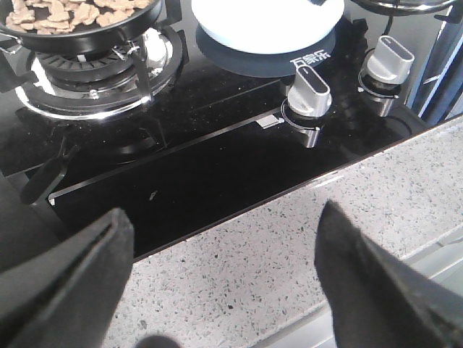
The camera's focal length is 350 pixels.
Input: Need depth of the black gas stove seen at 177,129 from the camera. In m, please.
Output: 0.342
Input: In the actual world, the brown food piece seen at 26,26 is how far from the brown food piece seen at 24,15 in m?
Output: 0.021
